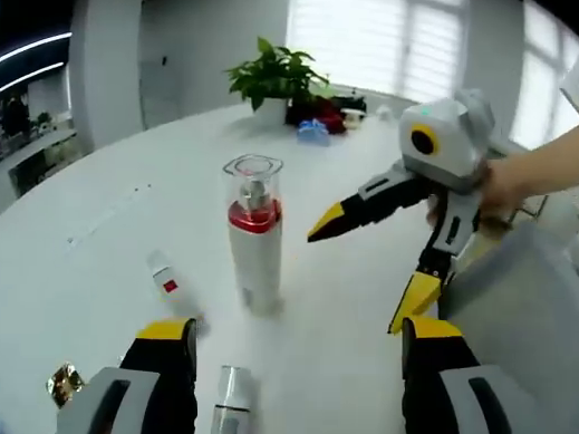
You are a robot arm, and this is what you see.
Q1. Please check if the pump bottle near x=254, y=234's width goes beyond 3 centimeters. Write 1 for yes and 0 for no.
A1. 1

Q2. the depth at the pump bottle near x=254, y=234? I need it in cm.
A2. about 18.0 centimeters

